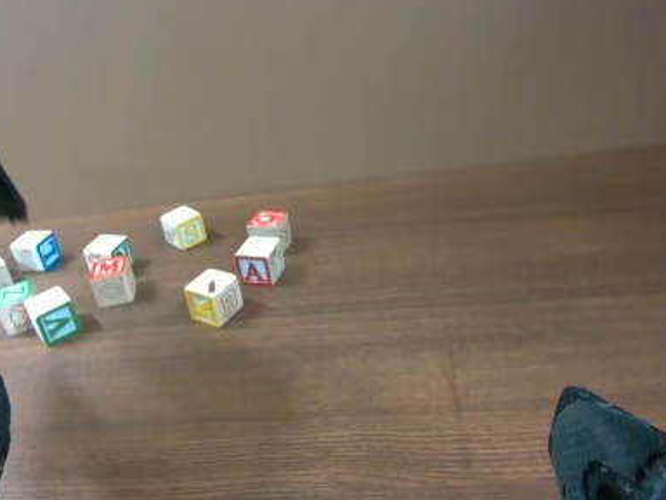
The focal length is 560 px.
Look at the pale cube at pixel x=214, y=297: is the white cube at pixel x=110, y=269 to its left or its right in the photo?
left
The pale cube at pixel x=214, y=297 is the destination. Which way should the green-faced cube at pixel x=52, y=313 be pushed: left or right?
right
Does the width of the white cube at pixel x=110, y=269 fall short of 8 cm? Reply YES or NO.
YES
